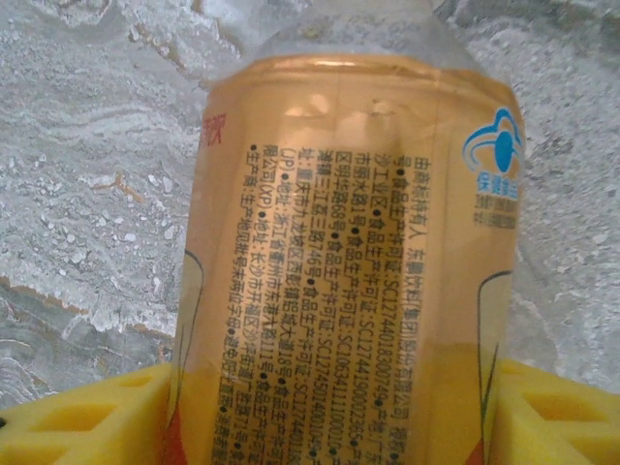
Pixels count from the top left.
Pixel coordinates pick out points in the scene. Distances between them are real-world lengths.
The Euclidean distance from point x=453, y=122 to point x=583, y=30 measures 8.4 cm.
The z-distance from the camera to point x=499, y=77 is 11.4 cm.
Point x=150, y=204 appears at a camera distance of 13.4 cm.
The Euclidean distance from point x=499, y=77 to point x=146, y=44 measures 11.9 cm.
